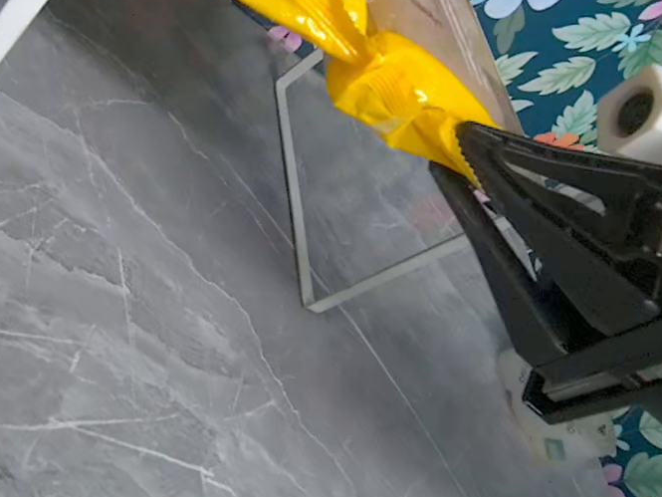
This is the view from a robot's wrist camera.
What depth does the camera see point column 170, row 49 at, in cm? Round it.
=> 47 centimeters
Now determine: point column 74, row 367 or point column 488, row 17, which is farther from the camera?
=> Point column 488, row 17
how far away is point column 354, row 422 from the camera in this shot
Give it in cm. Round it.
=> 47 centimeters
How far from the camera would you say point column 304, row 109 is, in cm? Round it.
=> 60 centimeters
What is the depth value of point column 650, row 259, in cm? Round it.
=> 25 centimeters
